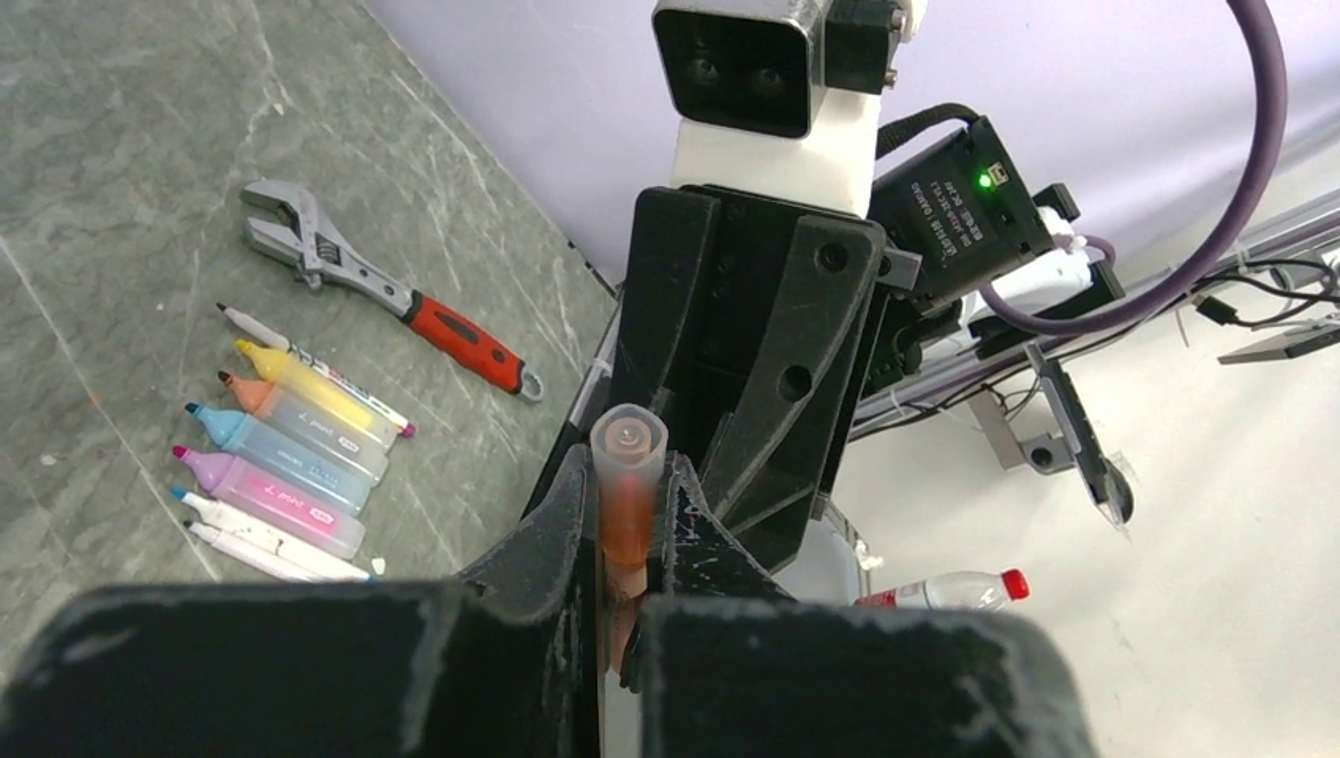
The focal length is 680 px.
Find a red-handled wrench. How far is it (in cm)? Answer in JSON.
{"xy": [304, 243], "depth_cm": 43.1}
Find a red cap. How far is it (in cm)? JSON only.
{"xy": [1016, 585], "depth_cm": 73.6}
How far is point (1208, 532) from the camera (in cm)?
105.4
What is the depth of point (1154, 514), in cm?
104.6
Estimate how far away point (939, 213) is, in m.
0.240
